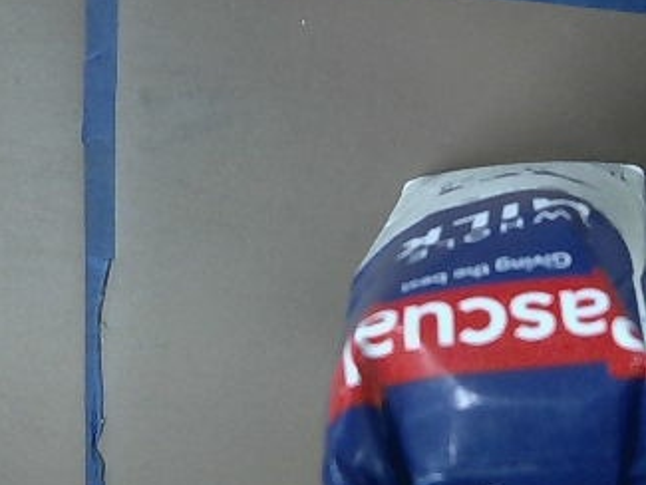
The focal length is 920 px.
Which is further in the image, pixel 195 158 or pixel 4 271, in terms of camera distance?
pixel 4 271

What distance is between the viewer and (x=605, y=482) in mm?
128

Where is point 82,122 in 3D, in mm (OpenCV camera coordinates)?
(-76, -38, 306)

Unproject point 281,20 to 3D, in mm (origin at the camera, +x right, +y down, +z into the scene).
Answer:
(-12, -68, 286)

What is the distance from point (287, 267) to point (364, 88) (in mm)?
65

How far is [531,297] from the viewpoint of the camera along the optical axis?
0.141 meters

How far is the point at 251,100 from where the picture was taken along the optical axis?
29.5 centimetres

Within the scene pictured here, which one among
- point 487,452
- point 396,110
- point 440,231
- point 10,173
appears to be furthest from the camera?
point 10,173

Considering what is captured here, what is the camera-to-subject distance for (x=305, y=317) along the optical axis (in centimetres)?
31.4

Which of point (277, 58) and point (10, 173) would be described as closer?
point (277, 58)

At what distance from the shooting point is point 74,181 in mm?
313

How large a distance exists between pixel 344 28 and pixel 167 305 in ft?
0.364

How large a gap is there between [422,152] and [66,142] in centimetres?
11.4

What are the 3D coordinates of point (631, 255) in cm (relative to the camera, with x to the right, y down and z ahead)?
(6.1, 0.3, 17.9)

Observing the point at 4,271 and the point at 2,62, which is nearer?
the point at 2,62

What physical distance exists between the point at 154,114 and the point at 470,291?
0.594 ft

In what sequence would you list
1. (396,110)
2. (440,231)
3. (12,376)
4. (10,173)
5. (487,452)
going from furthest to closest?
1. (12,376)
2. (10,173)
3. (396,110)
4. (440,231)
5. (487,452)

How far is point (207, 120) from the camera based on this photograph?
0.299 metres

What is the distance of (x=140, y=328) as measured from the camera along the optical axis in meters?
0.325

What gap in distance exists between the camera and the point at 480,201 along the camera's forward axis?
0.177 m

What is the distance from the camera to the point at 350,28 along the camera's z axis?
283 mm

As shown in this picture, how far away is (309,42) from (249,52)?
1.9cm

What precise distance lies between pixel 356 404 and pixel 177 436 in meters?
0.210
